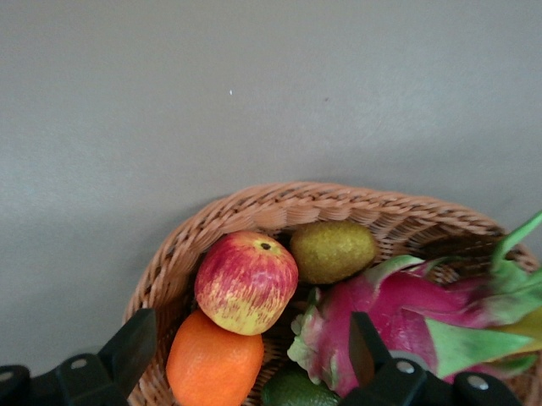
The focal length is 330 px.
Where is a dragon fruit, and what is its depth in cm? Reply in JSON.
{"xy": [406, 317], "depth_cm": 21.0}
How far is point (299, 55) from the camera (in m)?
0.281
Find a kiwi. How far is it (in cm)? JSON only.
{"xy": [334, 250], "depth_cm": 23.9}
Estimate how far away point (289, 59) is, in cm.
28.1
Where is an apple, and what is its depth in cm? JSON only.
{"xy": [246, 282], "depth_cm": 21.2}
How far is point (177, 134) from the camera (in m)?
0.277
